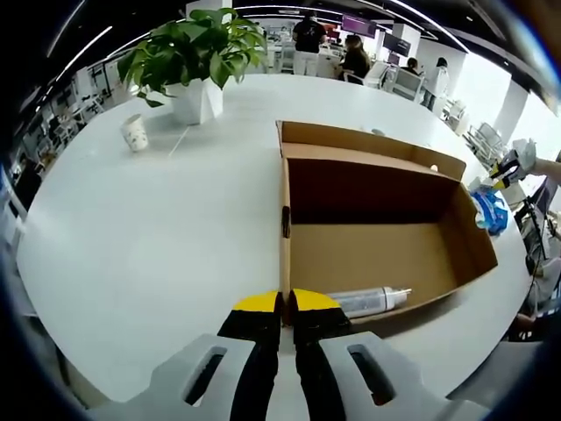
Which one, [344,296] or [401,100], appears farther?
[401,100]

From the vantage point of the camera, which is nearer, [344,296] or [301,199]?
[344,296]

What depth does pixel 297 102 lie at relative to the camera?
508mm

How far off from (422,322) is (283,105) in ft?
1.913

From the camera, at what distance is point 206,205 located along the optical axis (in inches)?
10.01

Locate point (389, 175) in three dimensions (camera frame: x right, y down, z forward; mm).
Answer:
(123, -39, 195)

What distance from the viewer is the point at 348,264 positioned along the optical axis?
0.210 m

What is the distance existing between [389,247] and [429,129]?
660 millimetres

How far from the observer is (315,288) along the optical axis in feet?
0.622

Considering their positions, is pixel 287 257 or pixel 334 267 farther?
pixel 334 267

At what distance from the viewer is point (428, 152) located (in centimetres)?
28.6

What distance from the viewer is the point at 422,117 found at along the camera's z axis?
618 millimetres

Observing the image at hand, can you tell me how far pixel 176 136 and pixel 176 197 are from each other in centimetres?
21.7

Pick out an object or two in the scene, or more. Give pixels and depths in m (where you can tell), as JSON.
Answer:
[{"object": "paper cup", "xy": [134, 132]}, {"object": "open cardboard shoe box", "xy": [377, 250], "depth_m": 0.223}, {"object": "pack", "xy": [489, 210]}, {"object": "potted plant", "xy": [193, 53]}, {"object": "clear tube", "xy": [368, 301]}]

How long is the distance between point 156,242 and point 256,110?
41.4 cm

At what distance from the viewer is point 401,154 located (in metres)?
0.336

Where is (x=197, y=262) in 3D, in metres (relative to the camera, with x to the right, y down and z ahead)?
(-0.109, 0.067, 0.202)

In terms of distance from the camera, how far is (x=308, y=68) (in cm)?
209.6
